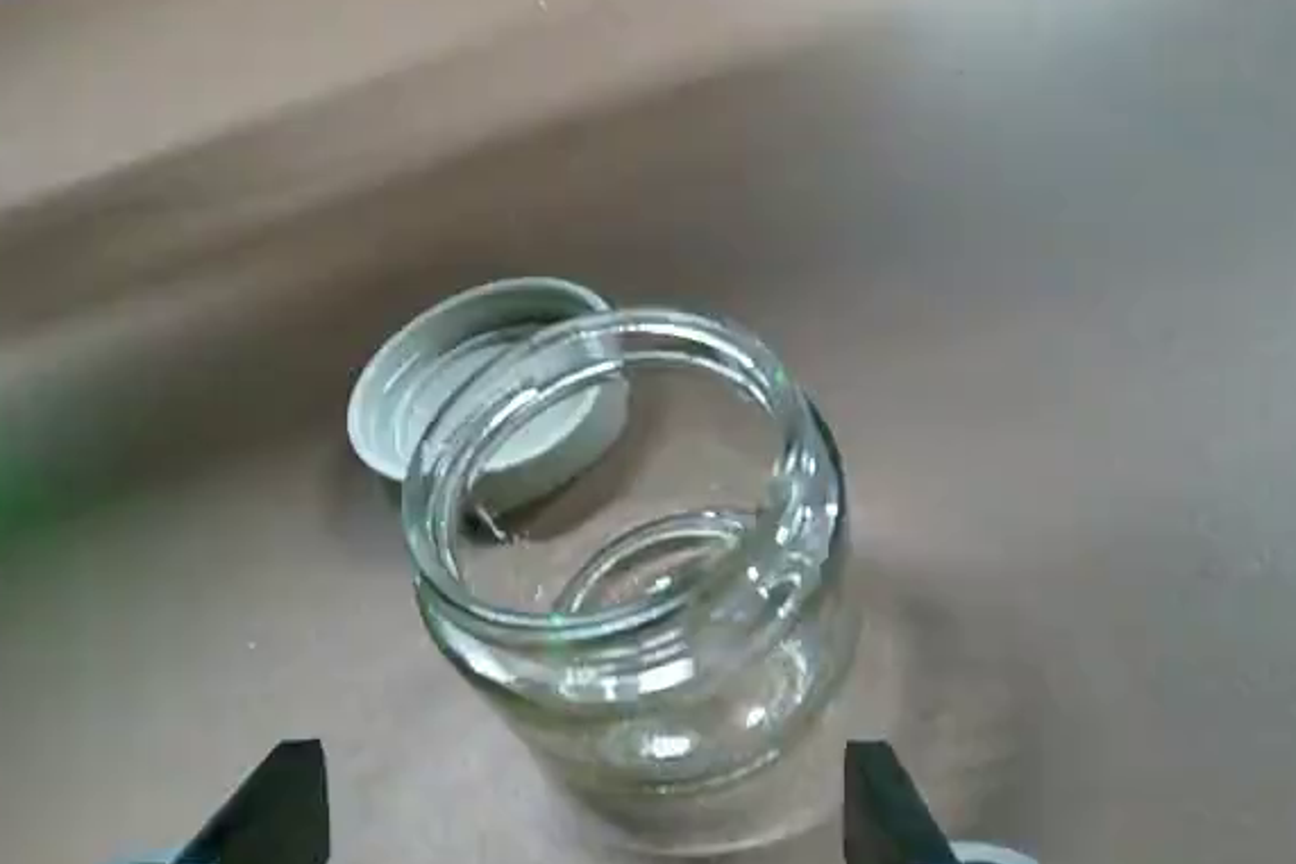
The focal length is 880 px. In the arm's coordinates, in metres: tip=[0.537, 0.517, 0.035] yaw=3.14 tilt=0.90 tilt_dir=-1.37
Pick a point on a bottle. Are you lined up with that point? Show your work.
Bottle: pixel (634, 579)
Spot straight below the gripper: (642, 821)
Offset right in the picture ≈ -0.001 m
Offset up in the picture ≈ 0.059 m
Picture right, in the arm's axes = (cos(yaw), sin(yaw)) = (cos(3.14), sin(3.14)) = (-1.000, 0.002)
Picture up, in the arm's axes = (-sin(yaw), cos(yaw)) = (-0.002, -1.000)
Move = offset right × picture right + offset up × picture up = -0.001 × (-1.000, 0.002) + 0.059 × (-0.002, -1.000) = (0.001, -0.059) m
Target = tip + move = (0.537, 0.517) + (0.001, -0.059) = (0.538, 0.458) m
Length of the move = √(0.001² + (-0.059)²) = 0.059 m
Lined up (within 0.02 m)? 0.059 ≥ 0.02, so no
